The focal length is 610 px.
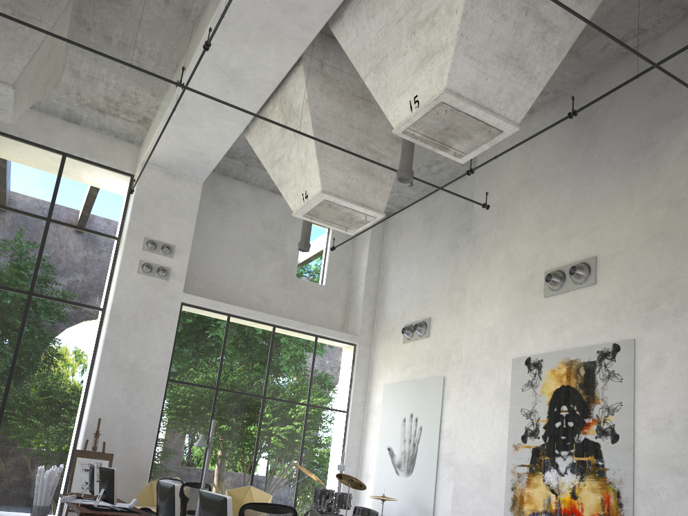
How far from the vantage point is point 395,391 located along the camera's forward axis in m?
14.0

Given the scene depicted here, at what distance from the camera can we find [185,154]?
13386mm

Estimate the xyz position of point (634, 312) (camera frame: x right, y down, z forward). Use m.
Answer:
(4.10, 0.76, 8.54)

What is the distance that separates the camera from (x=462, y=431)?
1094 cm

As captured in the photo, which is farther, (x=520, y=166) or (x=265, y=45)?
(x=520, y=166)

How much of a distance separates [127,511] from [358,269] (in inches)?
380

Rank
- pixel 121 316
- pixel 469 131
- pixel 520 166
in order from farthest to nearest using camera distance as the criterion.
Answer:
pixel 121 316 > pixel 520 166 > pixel 469 131

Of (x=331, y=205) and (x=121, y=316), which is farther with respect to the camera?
(x=121, y=316)

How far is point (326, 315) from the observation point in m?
16.1

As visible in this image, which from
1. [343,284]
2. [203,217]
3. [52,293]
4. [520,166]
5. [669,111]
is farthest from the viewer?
[52,293]

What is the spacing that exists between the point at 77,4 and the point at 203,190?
5405mm

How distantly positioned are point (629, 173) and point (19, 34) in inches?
343

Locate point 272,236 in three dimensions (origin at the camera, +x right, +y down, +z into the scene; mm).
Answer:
(-1848, -535, 15915)

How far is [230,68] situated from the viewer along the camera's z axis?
1052 centimetres

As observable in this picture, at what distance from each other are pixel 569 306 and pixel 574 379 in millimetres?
1213

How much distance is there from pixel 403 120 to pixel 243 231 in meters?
8.27

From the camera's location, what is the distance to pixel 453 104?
24.7ft

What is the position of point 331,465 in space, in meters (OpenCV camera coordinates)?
(-0.73, 11.64, 33.16)

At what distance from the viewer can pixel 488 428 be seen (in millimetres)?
10374

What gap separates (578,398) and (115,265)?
10.1 m

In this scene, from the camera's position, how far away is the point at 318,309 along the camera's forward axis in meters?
16.0

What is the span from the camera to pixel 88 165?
28420 millimetres

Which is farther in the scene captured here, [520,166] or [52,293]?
[52,293]
